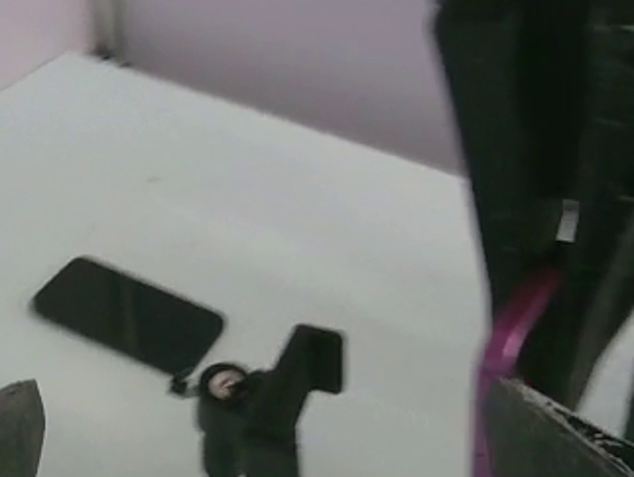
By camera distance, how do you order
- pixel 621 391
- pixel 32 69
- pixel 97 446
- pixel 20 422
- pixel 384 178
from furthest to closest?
pixel 32 69
pixel 384 178
pixel 621 391
pixel 97 446
pixel 20 422

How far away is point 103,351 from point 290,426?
0.307 m

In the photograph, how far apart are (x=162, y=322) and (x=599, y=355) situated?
424 mm

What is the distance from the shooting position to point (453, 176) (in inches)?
32.06

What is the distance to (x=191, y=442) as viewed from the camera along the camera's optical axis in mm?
521

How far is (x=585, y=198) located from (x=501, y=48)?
44 millimetres

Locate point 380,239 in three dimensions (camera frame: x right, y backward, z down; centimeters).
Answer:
(5.8, -71.8, 0.2)

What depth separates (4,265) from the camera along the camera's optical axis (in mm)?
636

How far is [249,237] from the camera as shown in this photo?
699 millimetres

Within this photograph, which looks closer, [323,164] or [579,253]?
[579,253]

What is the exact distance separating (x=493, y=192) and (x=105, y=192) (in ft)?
1.886

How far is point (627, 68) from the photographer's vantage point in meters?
0.180

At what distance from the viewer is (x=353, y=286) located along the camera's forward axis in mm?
664

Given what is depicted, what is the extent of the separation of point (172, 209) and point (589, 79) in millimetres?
568

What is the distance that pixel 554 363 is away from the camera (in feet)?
0.707

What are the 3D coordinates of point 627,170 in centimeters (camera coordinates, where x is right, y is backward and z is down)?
(7.5, -19.4, -1.6)

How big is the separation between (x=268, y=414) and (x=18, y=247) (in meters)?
0.428

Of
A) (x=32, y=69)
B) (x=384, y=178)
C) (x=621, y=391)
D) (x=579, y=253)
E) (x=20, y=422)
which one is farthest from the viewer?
(x=32, y=69)

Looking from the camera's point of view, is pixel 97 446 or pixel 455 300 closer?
pixel 97 446

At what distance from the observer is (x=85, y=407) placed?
1.747ft

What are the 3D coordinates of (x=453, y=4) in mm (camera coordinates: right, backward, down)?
(33, -192, -56)

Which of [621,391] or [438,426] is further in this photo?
[621,391]

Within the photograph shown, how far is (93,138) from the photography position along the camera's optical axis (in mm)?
797
